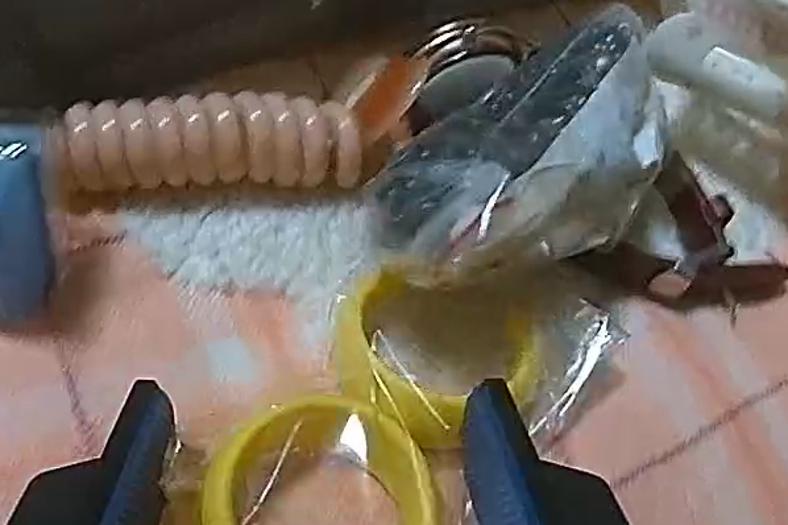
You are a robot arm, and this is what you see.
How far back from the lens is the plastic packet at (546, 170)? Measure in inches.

The plastic packet at (546, 170) sits about 5.2 in away.

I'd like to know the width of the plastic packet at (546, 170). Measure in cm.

That'd be about 3.4 cm.

